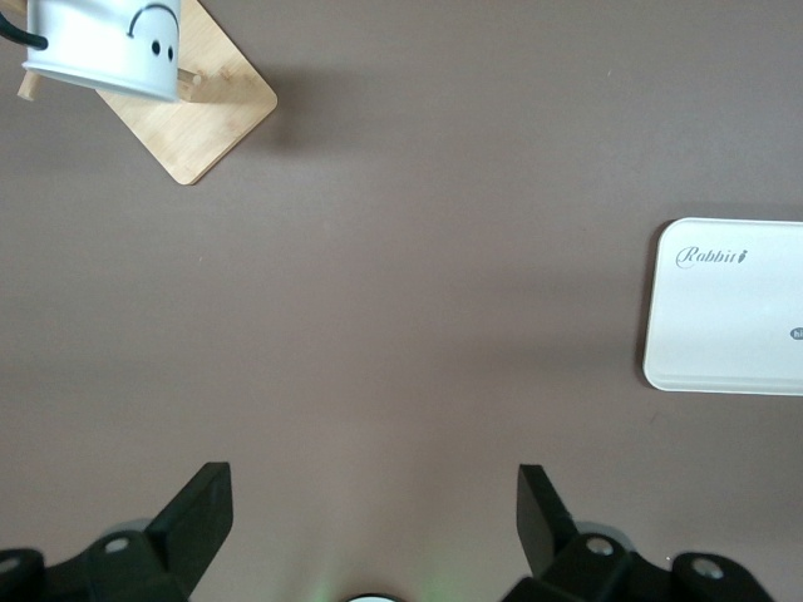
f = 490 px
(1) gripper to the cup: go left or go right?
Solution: Left
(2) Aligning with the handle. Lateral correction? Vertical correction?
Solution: Left: 211mm, up: 208mm
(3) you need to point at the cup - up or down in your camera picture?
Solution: Up
